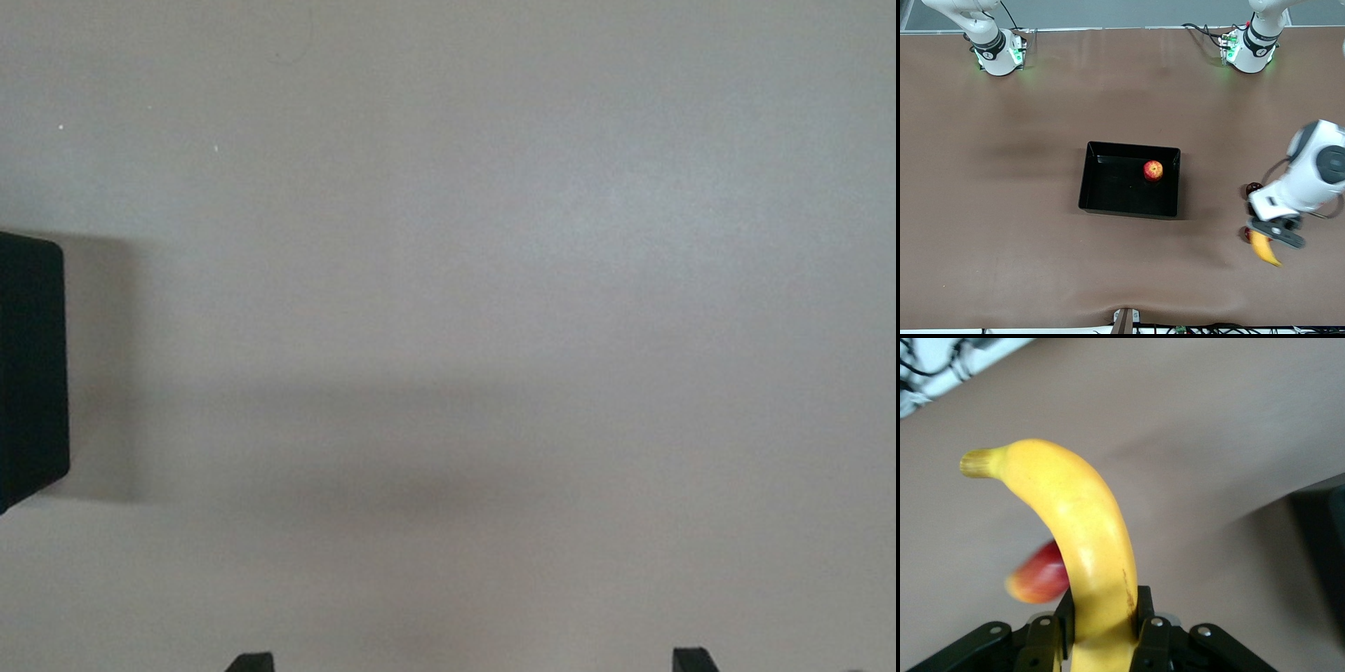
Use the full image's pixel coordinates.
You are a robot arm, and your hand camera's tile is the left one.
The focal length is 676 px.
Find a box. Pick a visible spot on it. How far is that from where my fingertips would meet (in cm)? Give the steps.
Where the fingertips would meet: at (474, 660), depth ≈ 16.4 cm
Box: at (11, 370), depth ≈ 54.0 cm
Ahead = object depth − fingertip depth = 54.0 − 16.4 = 37.6 cm
Right of the fingertips ≈ -40.1 cm
Down from the fingertips ≈ -9.7 cm
Total distance = √(ahead² + right² + down²) = √(37.6² + (-40.1)² + (-9.7)²) = 55.8 cm
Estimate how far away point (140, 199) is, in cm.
60.2
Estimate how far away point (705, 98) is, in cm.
57.3
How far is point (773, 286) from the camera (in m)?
0.60
